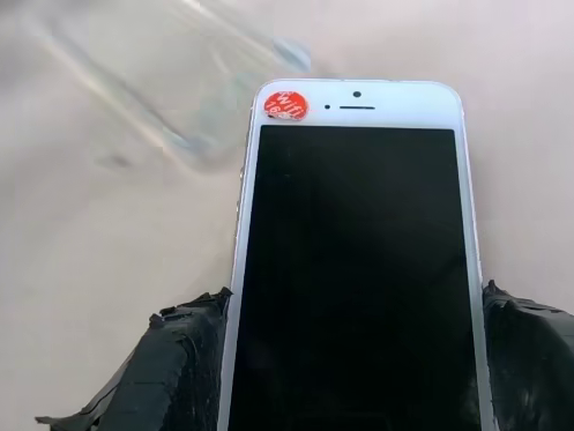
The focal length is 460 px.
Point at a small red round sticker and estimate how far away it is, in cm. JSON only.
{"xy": [285, 105], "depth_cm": 12.5}
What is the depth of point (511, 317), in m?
0.087
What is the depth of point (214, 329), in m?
0.087
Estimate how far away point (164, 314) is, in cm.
8.6
